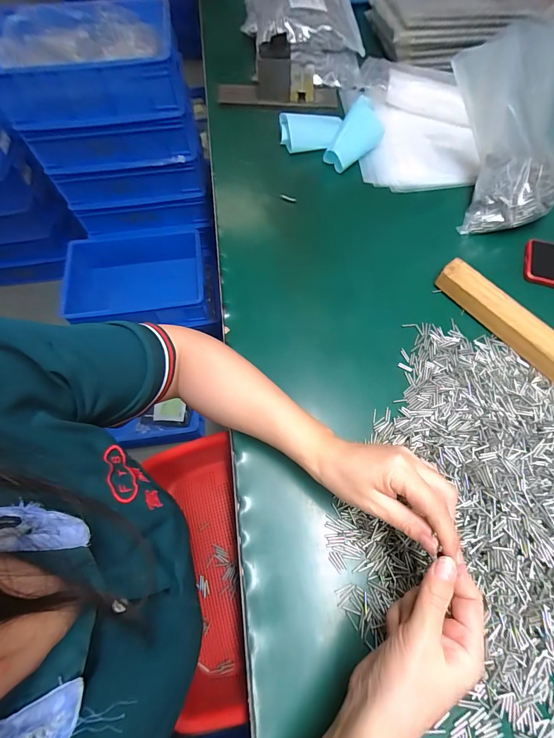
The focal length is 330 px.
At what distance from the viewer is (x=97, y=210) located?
1.092 metres

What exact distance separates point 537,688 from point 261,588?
0.810 ft

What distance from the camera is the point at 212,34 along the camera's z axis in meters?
0.944

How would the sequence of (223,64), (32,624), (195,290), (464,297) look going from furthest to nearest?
(195,290), (223,64), (464,297), (32,624)

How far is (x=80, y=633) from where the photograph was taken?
17.3cm

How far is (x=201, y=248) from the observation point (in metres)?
1.205

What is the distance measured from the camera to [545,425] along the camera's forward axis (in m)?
0.335

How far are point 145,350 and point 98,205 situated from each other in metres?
0.964

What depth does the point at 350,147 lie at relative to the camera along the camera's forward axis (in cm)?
55.5

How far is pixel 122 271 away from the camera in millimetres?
1224

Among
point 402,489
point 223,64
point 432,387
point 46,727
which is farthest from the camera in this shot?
point 223,64

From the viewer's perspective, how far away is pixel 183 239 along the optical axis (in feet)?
3.883

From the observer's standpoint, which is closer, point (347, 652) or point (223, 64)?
point (347, 652)

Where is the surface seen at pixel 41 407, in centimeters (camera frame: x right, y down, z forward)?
(-15.9, 3.0, 23.5)

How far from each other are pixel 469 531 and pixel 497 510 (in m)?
0.034

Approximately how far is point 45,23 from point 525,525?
1.377 meters

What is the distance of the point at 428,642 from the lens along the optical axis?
0.623 ft

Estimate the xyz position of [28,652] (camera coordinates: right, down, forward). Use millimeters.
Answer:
(-127, 148, 164)

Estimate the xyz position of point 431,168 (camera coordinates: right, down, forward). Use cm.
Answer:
(26.1, -32.5, 57.4)

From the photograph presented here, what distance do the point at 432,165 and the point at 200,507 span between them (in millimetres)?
655

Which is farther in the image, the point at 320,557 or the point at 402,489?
the point at 320,557

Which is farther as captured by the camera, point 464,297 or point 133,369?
point 464,297

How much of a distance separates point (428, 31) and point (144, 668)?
1.021 meters
